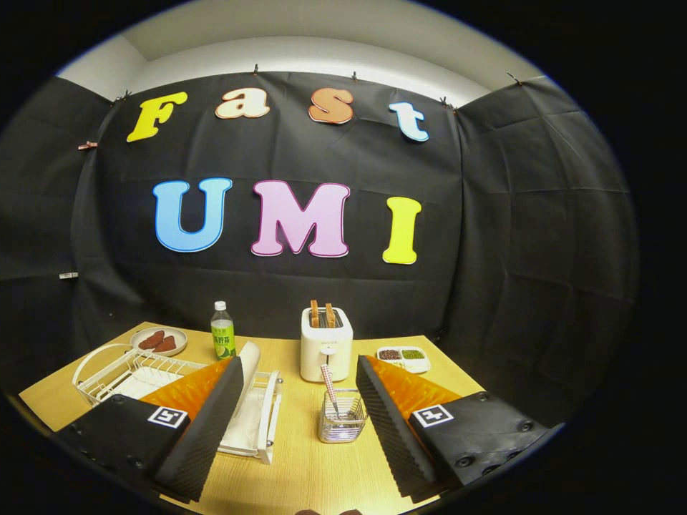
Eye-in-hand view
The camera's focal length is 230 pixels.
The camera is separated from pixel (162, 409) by 5.0 centimetres.
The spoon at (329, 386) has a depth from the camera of 34.4 centimetres.
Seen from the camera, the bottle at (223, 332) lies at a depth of 49.0 centimetres.
